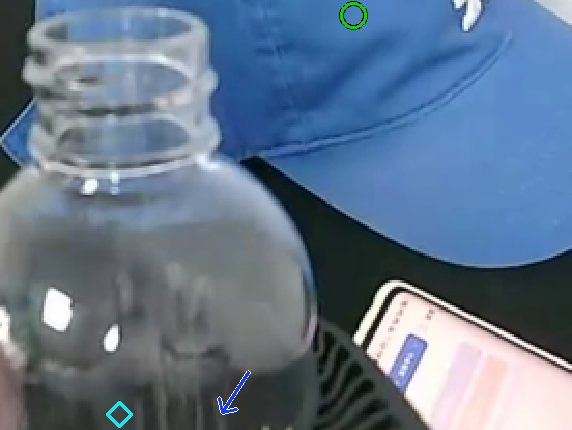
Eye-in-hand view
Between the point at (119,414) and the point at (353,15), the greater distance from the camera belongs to the point at (353,15).
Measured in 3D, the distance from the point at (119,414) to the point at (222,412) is 13 mm.
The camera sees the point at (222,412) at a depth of 99 mm.
